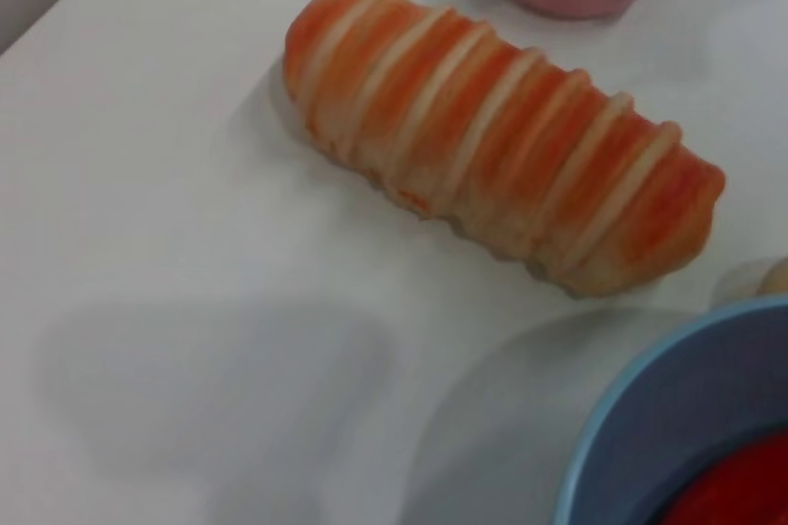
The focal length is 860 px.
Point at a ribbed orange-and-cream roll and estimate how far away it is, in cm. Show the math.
Location: (480, 134)
Edges: (286, 34), (704, 244)
Size in pixels = √((704 − 286)² + (244 − 34)²) = 468 px
Actual size ≈ 14.3 cm
Distance from the camera = focal length × actual size / size in pixels = 860 × 14.3 / 468 = 26.3 cm
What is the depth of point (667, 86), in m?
0.30
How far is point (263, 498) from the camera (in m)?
0.24
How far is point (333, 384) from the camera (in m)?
0.26
